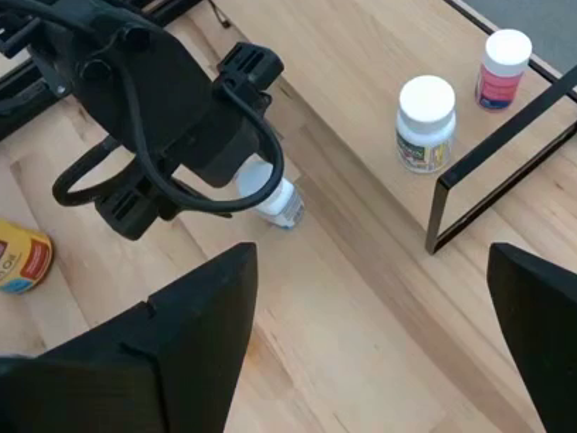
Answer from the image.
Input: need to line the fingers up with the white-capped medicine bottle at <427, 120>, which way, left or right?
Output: Right
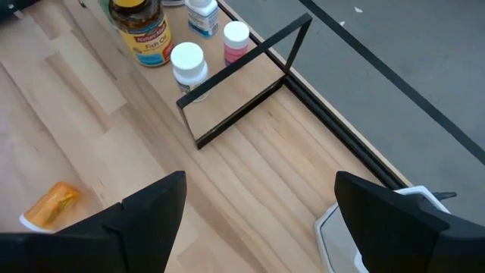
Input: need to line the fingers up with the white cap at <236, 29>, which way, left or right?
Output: Left
